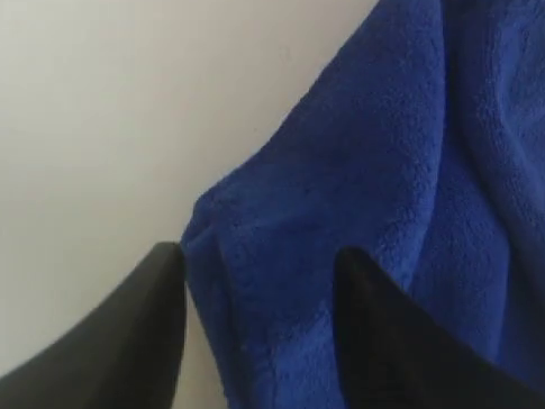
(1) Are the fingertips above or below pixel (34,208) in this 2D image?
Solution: In the 2D image, the fingertips are below pixel (34,208).
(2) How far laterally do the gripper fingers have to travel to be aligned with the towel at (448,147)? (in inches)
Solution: Roughly 2.3 inches to the right for the towel at (448,147).
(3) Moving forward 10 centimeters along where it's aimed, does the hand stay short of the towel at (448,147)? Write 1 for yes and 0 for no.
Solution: 0
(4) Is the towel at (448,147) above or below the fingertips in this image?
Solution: In the image, the towel at (448,147) is above the fingertips.
